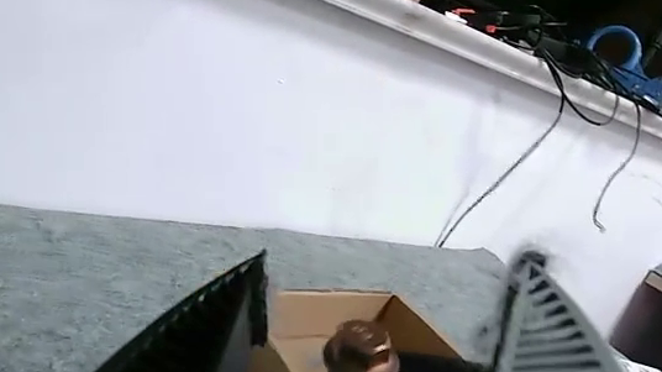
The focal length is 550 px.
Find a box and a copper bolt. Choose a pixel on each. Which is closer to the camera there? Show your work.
Box: at (285, 371), depth: about 32.5 cm
Copper bolt: at (360, 355), depth: about 14.7 cm
Comparison: 14.7 < 32.5
Answer: copper bolt
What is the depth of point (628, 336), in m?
1.135
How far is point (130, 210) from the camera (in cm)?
51.9
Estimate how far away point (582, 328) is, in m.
0.107
